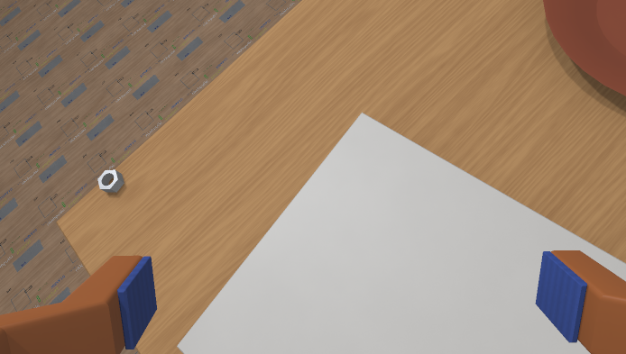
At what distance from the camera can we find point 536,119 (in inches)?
13.89

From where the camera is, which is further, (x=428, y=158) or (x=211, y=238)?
(x=211, y=238)

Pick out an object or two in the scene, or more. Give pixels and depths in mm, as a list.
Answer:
- box [392, 272]: 288 mm
- nut [107, 178]: 422 mm

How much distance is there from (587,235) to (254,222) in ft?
0.843

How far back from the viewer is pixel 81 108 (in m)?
1.450

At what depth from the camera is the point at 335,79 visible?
410 mm

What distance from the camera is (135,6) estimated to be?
157.7 centimetres

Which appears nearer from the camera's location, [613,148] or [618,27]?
[613,148]

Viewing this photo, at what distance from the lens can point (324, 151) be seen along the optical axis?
38.5cm

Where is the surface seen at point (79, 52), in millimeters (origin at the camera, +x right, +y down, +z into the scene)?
(-839, -449, 1552)

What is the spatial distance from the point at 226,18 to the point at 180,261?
1254 millimetres

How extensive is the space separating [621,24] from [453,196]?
22.9cm

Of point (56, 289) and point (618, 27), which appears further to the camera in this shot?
point (56, 289)

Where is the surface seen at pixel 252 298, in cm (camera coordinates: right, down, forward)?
(-4.2, 8.4, 30.3)

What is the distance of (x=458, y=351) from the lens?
26.3 centimetres

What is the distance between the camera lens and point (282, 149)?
0.395m

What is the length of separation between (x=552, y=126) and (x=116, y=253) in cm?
38.9

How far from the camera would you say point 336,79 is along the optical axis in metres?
0.410
